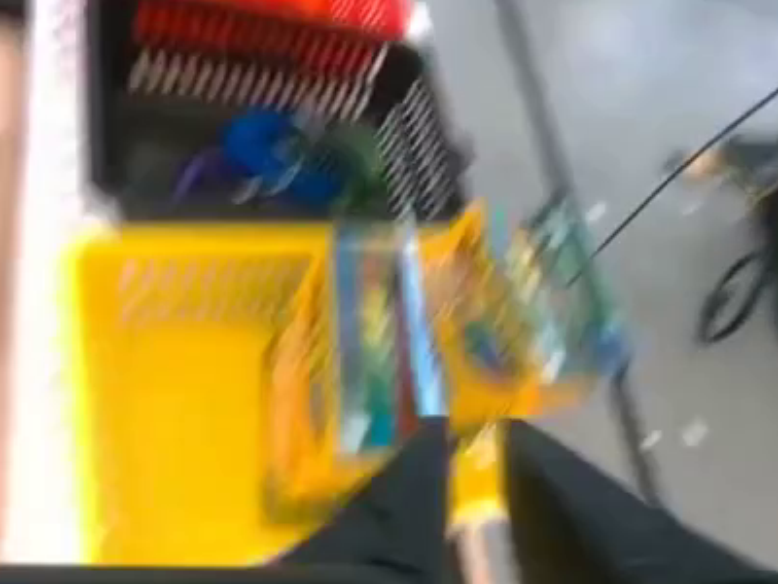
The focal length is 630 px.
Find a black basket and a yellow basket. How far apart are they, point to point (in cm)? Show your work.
Black basket: pixel (193, 59), depth ~ 29.4 cm
Yellow basket: pixel (197, 318), depth ~ 25.2 cm
Difference in the image plane ~ 12.4 cm
Depth difference = 29.4 - 25.2 = 4.2 cm
Total distance = sqrt(difference in the image plane**2 + depth difference**2) = sqrt(12.4**2 + 4.2**2) = 13.1 cm
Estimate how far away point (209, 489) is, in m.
0.238
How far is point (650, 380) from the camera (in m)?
1.778
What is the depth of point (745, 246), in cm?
225.2
